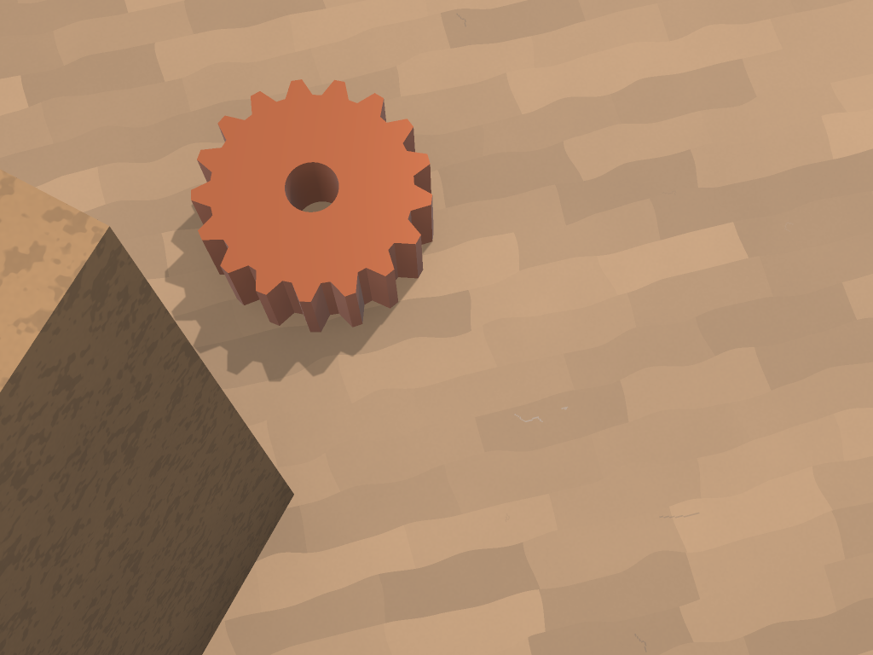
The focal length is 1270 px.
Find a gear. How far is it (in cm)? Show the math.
Location: (305, 171)
Opposite edges: (260, 91), (368, 302)
Apparent size = √((368 − 260)² + (302 − 91)²) = 237 px
Actual size ≈ 5.7 cm
Depth = focal length × actual size ÷ apparent size = 1270 × 5.7 ÷ 237 = 30.5 cm
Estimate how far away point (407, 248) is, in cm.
29.6
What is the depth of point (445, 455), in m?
0.30
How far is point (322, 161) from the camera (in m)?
0.30
